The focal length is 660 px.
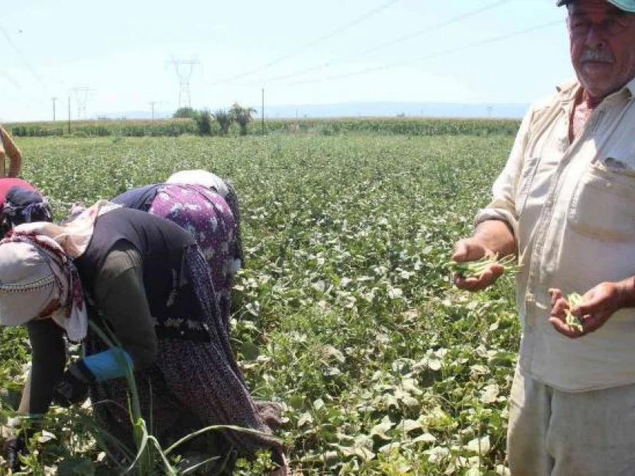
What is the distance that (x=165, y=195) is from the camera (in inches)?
132

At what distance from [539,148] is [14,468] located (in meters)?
2.14

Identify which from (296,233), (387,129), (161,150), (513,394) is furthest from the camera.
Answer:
(387,129)

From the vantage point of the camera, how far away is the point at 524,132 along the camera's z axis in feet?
6.50

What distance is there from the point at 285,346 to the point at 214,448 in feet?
2.64

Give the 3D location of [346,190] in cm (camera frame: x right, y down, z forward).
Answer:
(45, -74, 1021)

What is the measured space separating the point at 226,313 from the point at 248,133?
132 ft

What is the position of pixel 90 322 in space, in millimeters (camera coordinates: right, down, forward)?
(-823, 307, 2398)

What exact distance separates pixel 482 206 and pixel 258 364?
503 cm

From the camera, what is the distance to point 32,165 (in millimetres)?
15544

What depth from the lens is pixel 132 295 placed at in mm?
2314

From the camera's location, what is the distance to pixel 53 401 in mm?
2628

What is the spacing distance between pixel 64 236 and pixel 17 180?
5.06 ft

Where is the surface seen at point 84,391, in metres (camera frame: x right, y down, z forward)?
(-0.90, 0.59, 2.55)

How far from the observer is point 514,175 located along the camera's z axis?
198 cm

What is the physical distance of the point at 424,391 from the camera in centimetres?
331

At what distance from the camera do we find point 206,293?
2.77m

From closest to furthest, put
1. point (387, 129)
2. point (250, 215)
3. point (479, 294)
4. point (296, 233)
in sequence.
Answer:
point (479, 294) < point (296, 233) < point (250, 215) < point (387, 129)

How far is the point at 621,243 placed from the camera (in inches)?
64.3

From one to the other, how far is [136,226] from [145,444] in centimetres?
80

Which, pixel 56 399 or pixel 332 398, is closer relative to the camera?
pixel 56 399

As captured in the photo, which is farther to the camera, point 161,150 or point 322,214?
point 161,150

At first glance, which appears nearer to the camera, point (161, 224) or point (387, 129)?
point (161, 224)
